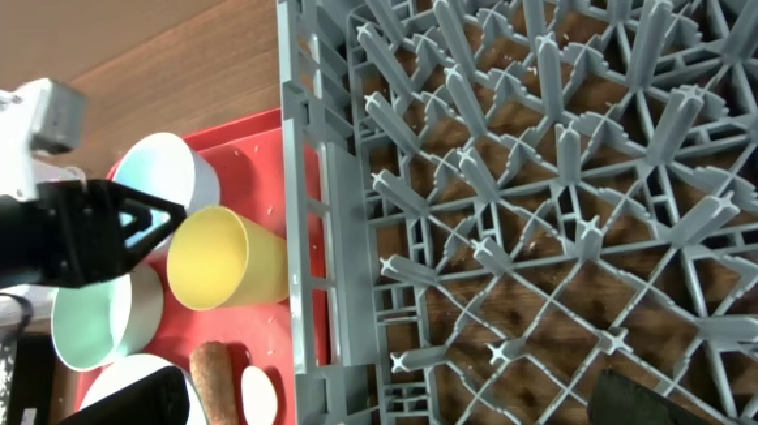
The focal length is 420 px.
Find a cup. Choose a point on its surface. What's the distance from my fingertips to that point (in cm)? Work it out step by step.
Where the fingertips would meet: pixel (387, 389), depth ≈ 9.5 cm
Cup: pixel (228, 256), depth ≈ 34.2 cm
Forward = object depth − fingertip depth = 34.2 − 9.5 = 24.7 cm
Right of the fingertips ≈ -12.9 cm
Down from the fingertips ≈ -1.7 cm
Distance = √(forward² + right² + down²) = √(24.7² + (-12.9)² + (-1.7)²) = 27.9 cm
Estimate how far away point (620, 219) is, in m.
0.271
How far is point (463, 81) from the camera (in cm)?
24.9
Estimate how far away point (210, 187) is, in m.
0.399
